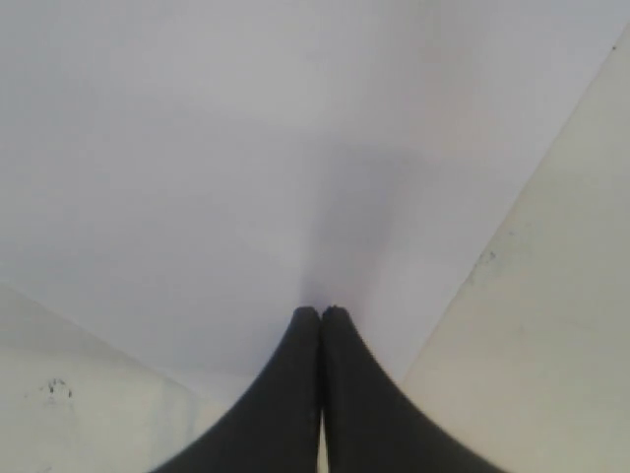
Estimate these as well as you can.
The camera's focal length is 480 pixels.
Which side would I find the paper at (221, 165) on relative to my fingers, left or right?
left
Looking at the wrist camera feed, what's the up/down separation between the paper and the gripper's pointing line (centimeters)? A rough figure will do.
4 up
How far ahead along the tool axis is the paper from the TCP (centimeters)? A rough figure will do.
2
